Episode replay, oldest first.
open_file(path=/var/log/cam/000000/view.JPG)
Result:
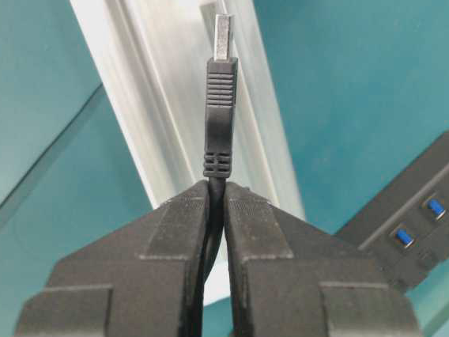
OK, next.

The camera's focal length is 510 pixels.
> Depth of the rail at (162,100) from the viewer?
206 millimeters from the camera.
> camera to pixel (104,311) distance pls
I'd say 71 millimeters.
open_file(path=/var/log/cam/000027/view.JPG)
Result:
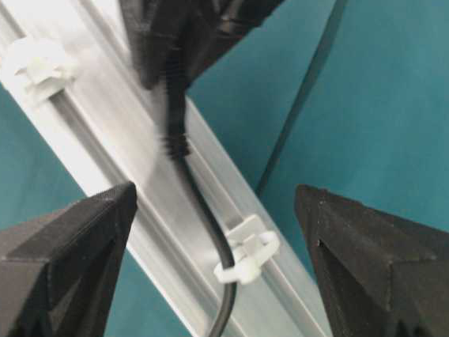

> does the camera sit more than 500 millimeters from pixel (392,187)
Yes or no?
no
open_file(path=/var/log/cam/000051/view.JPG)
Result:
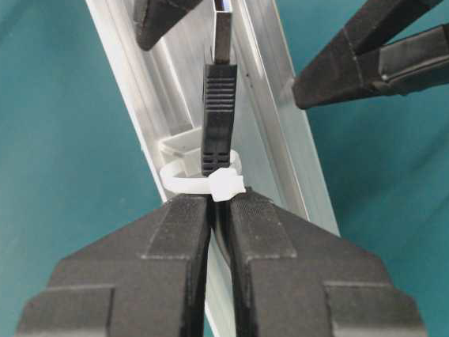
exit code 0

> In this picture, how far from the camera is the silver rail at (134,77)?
Maybe 178 millimeters.
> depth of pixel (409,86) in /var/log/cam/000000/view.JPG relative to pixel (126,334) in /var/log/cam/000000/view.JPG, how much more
Close to 182 millimeters.
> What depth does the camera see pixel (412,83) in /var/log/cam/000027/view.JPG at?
The depth is 282 millimeters.
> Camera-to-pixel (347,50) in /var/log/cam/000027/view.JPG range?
The depth is 273 millimeters.
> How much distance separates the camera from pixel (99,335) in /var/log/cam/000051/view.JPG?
Close to 68 millimeters.
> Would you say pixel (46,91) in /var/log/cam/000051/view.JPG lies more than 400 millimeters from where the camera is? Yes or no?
no
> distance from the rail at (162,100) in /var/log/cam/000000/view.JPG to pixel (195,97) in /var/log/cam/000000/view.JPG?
They're about 13 millimeters apart.
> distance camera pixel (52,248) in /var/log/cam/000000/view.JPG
Around 238 millimeters.
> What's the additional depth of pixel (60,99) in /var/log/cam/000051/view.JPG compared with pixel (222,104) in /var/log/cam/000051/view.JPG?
45 millimeters farther.
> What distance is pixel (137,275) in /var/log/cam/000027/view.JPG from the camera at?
254 millimeters.
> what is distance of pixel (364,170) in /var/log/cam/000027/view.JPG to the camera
The camera is 282 millimeters from pixel (364,170) in /var/log/cam/000027/view.JPG.
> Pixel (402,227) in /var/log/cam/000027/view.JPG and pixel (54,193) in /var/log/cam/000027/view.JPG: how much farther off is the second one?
Close to 136 millimeters.
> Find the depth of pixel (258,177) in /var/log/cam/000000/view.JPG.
222 millimeters from the camera.
